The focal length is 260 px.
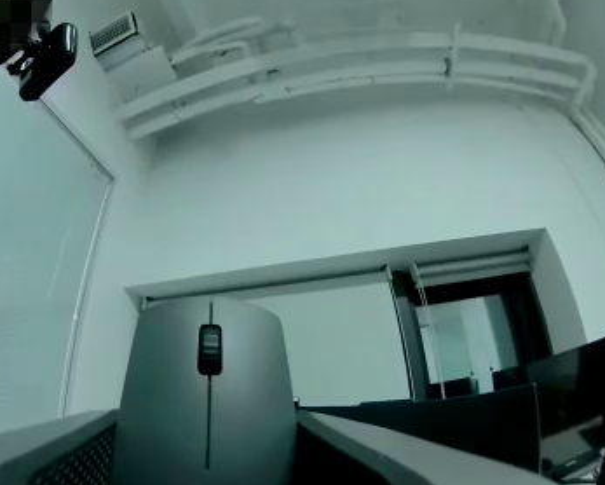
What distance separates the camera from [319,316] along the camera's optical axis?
117.7 centimetres

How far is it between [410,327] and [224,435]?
1285 mm

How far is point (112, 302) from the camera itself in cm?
102.0

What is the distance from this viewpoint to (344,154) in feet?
4.979

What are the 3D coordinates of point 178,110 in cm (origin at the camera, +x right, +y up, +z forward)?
(-68.7, 83.1, 143.1)

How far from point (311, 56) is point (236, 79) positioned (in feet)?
1.553

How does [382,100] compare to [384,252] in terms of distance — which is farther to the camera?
[382,100]

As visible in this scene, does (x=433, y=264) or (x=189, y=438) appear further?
(x=433, y=264)

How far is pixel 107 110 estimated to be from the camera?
123.8 cm

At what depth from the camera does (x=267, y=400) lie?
0.300 ft

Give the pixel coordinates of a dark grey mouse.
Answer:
(208, 435)

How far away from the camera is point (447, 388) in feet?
3.791

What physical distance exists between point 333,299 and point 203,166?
1124 mm

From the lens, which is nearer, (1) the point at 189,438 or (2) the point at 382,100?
(1) the point at 189,438

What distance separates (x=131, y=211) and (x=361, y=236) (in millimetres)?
1264

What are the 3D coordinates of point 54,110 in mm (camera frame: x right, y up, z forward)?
(-1036, 675, 812)

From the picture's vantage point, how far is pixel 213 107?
1.473m

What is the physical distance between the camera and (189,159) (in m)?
1.649
